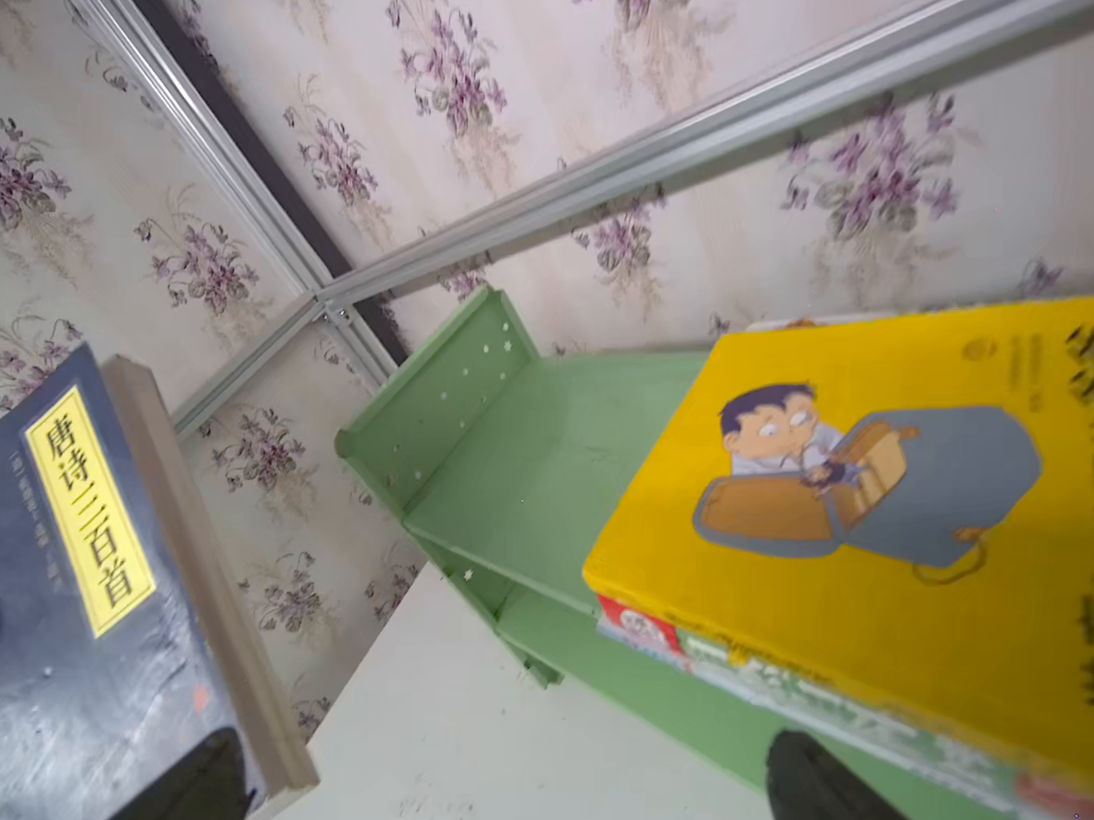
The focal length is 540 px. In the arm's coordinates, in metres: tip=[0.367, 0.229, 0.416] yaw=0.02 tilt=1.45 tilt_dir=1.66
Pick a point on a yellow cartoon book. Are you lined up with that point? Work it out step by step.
Yellow cartoon book: at (947, 509)
Going straight down, the gripper lands: below the image
Offset right in the image: about 0.115 m
Offset up in the image: about 0.081 m
Image right, in the arm's axes = (cos(yaw), sin(yaw)) = (cos(0.02), sin(0.02)) = (1.000, 0.020)
Image up, in the arm's axes = (-sin(yaw), cos(yaw)) = (-0.020, 1.000)
Move = offset right * image right + offset up * image up = 0.115 * (1.000, 0.020) + 0.081 * (-0.020, 1.000) = (0.113, 0.083) m
New position = tip + move = (0.367, 0.229) + (0.113, 0.083) = (0.480, 0.312) m
Distance to move = sqrt(0.113^2 + 0.083^2) = 0.140 m
Lined up (within 0.02 m)? 0.140 >= 0.02, so no
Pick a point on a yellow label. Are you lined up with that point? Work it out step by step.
Yellow label: at (109, 563)
Going straight down, the gripper lands: below the image
Offset right in the image: about -0.162 m
Offset up in the image: about 0.101 m
Image right, in the arm's axes = (cos(yaw), sin(yaw)) = (cos(0.02), sin(0.02)) = (1.000, 0.020)
Image up, in the arm's axes = (-sin(yaw), cos(yaw)) = (-0.020, 1.000)
Move = offset right * image right + offset up * image up = -0.162 * (1.000, 0.020) + 0.101 * (-0.020, 1.000) = (-0.164, 0.098) m
New position = tip + move = (0.367, 0.229) + (-0.164, 0.098) = (0.203, 0.327) m
Distance to move = sqrt((-0.164)^2 + 0.098^2) = 0.191 m
Lined up (within 0.02 m)? 0.191 >= 0.02, so no
